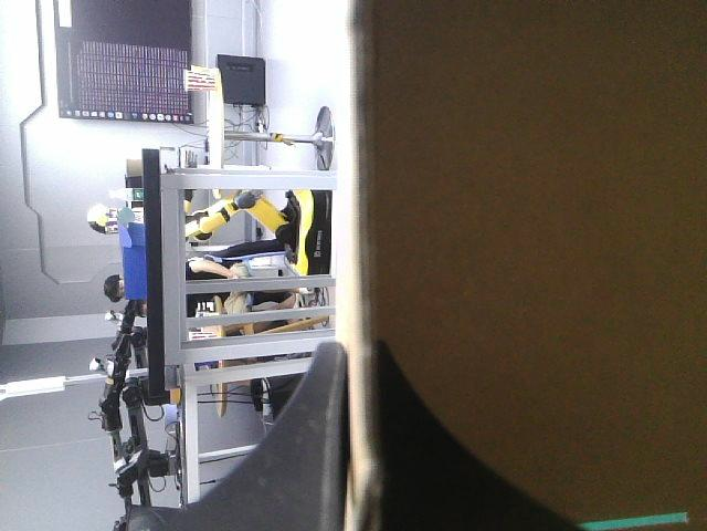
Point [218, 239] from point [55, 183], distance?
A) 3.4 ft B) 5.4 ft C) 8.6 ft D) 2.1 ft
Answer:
B
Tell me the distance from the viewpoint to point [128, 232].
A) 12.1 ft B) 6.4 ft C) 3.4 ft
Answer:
B
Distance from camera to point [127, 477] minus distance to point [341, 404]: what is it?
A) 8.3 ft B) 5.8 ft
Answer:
B
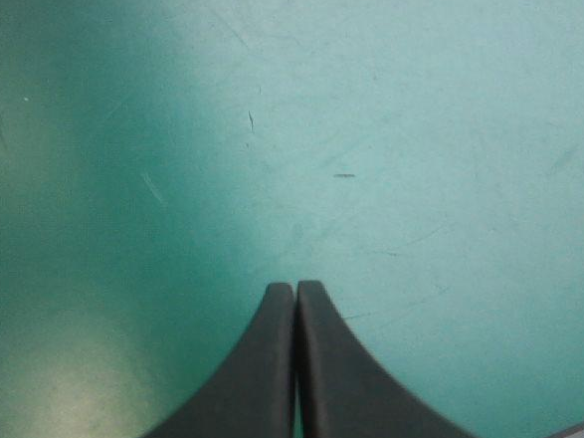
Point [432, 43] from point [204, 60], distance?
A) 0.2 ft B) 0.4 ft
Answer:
B
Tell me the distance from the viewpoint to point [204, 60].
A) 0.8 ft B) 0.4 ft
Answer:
A
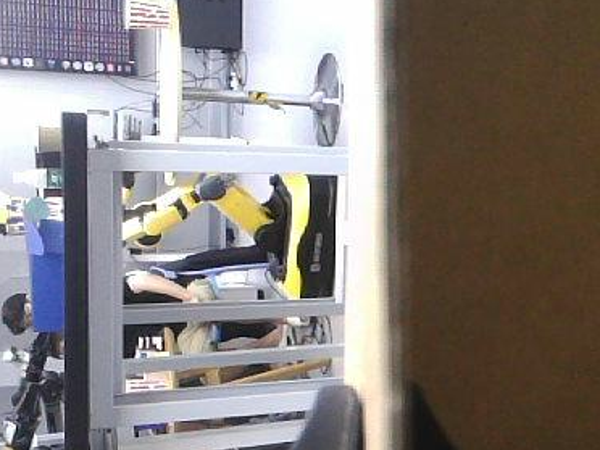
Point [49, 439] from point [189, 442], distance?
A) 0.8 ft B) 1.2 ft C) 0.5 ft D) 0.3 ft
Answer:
B
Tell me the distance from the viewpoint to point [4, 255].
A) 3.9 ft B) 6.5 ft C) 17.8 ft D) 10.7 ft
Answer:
C
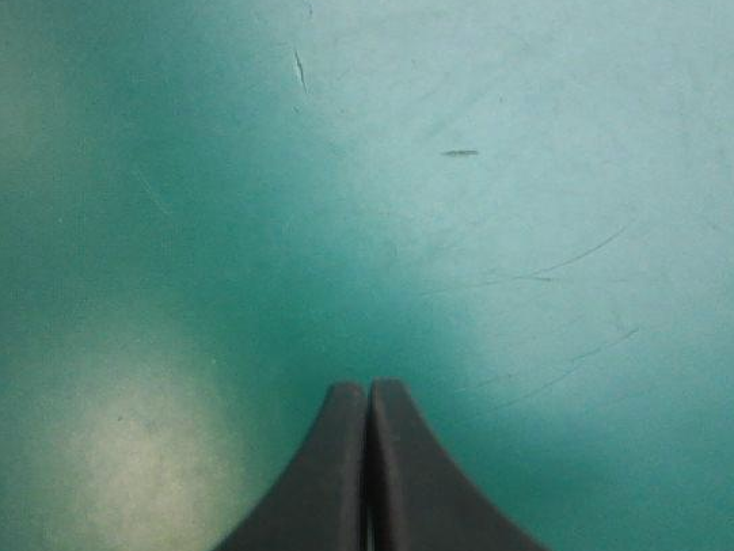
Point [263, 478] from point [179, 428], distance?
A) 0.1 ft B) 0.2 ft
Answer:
A
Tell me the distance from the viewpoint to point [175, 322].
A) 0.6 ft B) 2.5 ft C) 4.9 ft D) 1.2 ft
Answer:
A
